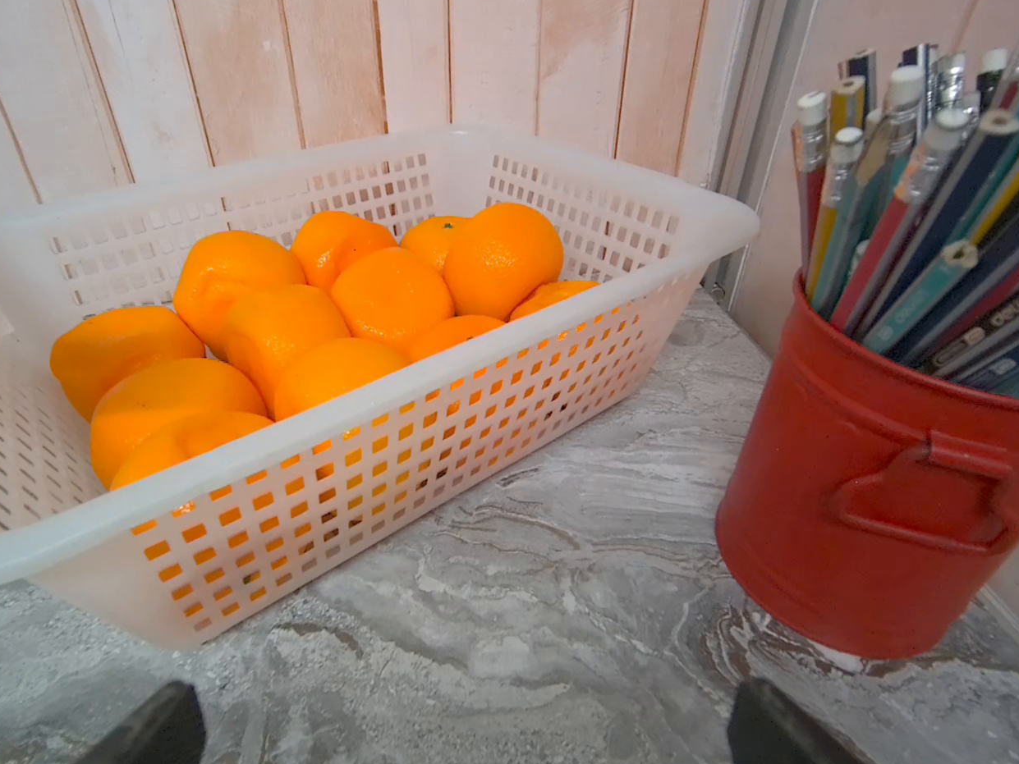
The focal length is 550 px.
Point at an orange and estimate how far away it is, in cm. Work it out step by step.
Location: (504, 257)
Edge pixels: (468, 221), (527, 296)
Apparent span = sqrt((527 - 468)^2 + (296 - 221)^2) = 95 px
Real span ≈ 5.6 cm
Distance from the camera = focal length * real span / apparent span = 550 * 5.6 / 95 = 32.4 cm
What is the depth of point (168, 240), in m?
0.331
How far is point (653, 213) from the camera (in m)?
0.312
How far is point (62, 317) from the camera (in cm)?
31.4
